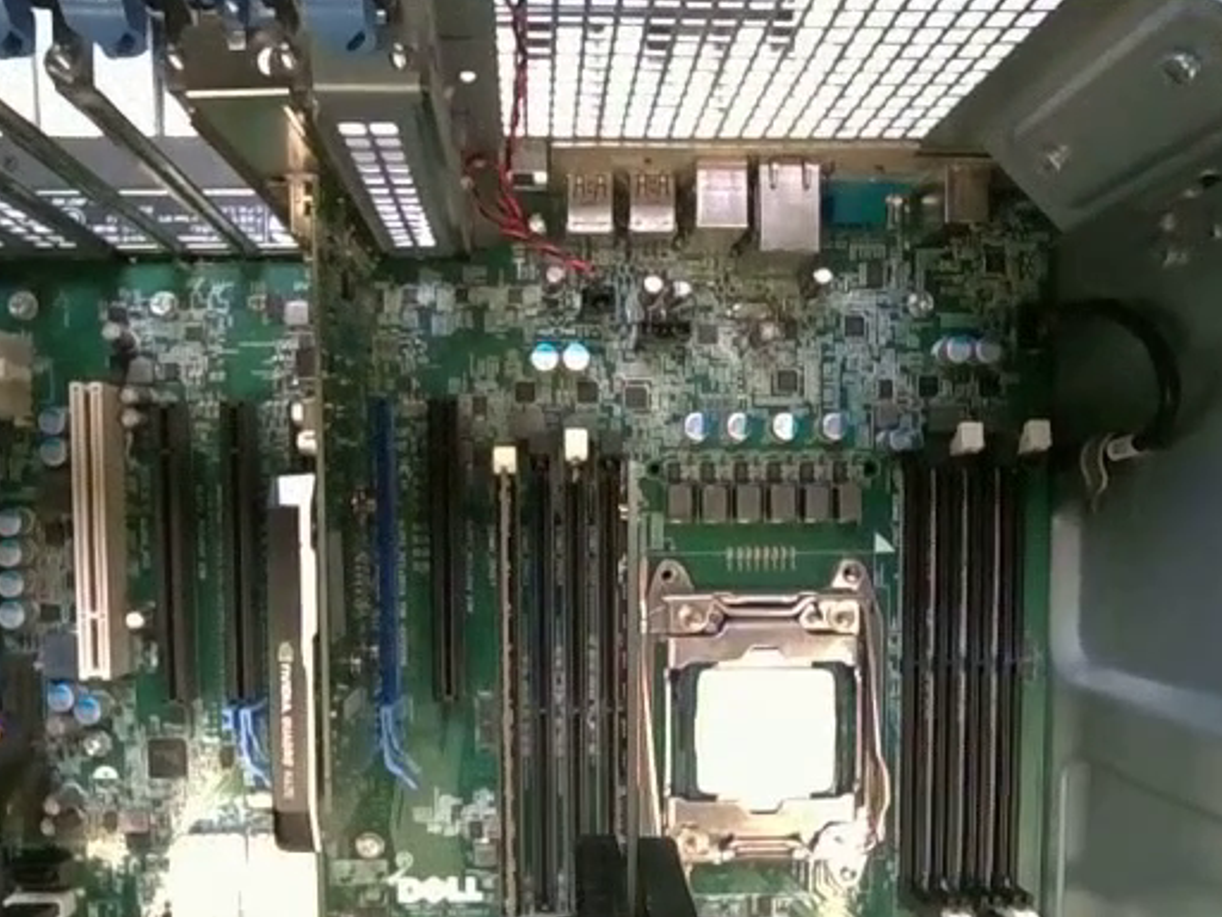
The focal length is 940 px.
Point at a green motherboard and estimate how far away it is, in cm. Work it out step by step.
Location: (538, 435)
Edges: (4, 641), (1047, 598)
Size in pixels = sqrt((1047 - 4)^2 + (641 - 598)^2) = 1044 px
True size ≈ 32.0 cm
Depth = focal length * true size / size in pixels = 940 * 32.0 / 1044 = 28.8 cm
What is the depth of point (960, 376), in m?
0.287
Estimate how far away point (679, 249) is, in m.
0.281
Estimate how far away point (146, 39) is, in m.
0.165
